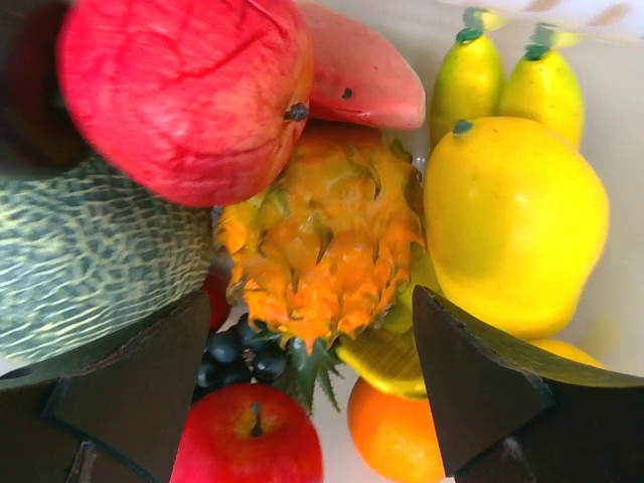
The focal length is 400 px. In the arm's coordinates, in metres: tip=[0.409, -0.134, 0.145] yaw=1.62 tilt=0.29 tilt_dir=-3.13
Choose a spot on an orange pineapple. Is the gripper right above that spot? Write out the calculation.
Orange pineapple: pixel (322, 242)
Where the gripper would land: (310, 280)
Error right in the picture ≈ 0.005 m
Error up in the picture ≈ 0.017 m
Picture right, in the arm's axes = (cos(yaw), sin(yaw)) = (cos(1.62), sin(1.62)) = (-0.049, 0.999)
Picture up, in the arm's axes = (-sin(yaw), cos(yaw)) = (-0.999, -0.049)
Move = error right * picture right + error up * picture up = 0.005 * (-0.049, 0.999) + 0.017 * (-0.999, -0.049) = (-0.017, 0.004) m
New position = tip + move = (0.409, -0.134) + (-0.017, 0.004) = (0.392, -0.130) m
Distance to move = sqrt((-0.017)^2 + 0.004^2) = 0.017 m
Lined up (within 0.02 m)? 0.017 < 0.02, so yes
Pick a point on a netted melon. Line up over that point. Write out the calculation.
Netted melon: pixel (91, 262)
Where the gripper would land: (310, 280)
Error right in the picture ≈ -0.078 m
Error up in the picture ≈ 0.016 m
Picture right, in the arm's axes = (cos(yaw), sin(yaw)) = (cos(1.62), sin(1.62)) = (-0.049, 0.999)
Picture up, in the arm's axes = (-sin(yaw), cos(yaw)) = (-0.999, -0.049)
Move = error right * picture right + error up * picture up = -0.078 * (-0.049, 0.999) + 0.016 * (-0.999, -0.049) = (-0.012, -0.079) m
New position = tip + move = (0.409, -0.134) + (-0.012, -0.079) = (0.397, -0.213) m
Distance to move = sqrt((-0.012)^2 + (-0.079)^2) = 0.080 m
Already lined up (within 0.02 m)? 0.080 >= 0.02, so no
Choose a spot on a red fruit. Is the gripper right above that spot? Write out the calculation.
Red fruit: pixel (181, 91)
Where the gripper would land: (310, 280)
Error right in the picture ≈ -0.027 m
Error up in the picture ≈ 0.077 m
Picture right, in the arm's axes = (cos(yaw), sin(yaw)) = (cos(1.62), sin(1.62)) = (-0.049, 0.999)
Picture up, in the arm's axes = (-sin(yaw), cos(yaw)) = (-0.999, -0.049)
Move = error right * picture right + error up * picture up = -0.027 * (-0.049, 0.999) + 0.077 * (-0.999, -0.049) = (-0.076, -0.031) m
New position = tip + move = (0.409, -0.134) + (-0.076, -0.031) = (0.333, -0.165) m
Distance to move = sqrt((-0.076)^2 + (-0.031)^2) = 0.082 m
Lined up (within 0.02 m)? 0.082 >= 0.02, so no
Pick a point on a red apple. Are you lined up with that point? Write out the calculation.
Red apple: pixel (252, 438)
Where the gripper would land: (310, 280)
Error right in the picture ≈ -0.030 m
Error up in the picture ≈ -0.080 m
Picture right, in the arm's axes = (cos(yaw), sin(yaw)) = (cos(1.62), sin(1.62)) = (-0.049, 0.999)
Picture up, in the arm's axes = (-sin(yaw), cos(yaw)) = (-0.999, -0.049)
Move = error right * picture right + error up * picture up = -0.030 * (-0.049, 0.999) + (-0.080) * (-0.999, -0.049) = (0.081, -0.026) m
New position = tip + move = (0.409, -0.134) + (0.081, -0.026) = (0.490, -0.160) m
Distance to move = sqrt(0.081^2 + (-0.026)^2) = 0.085 m
Lined up (within 0.02 m)? 0.085 >= 0.02, so no
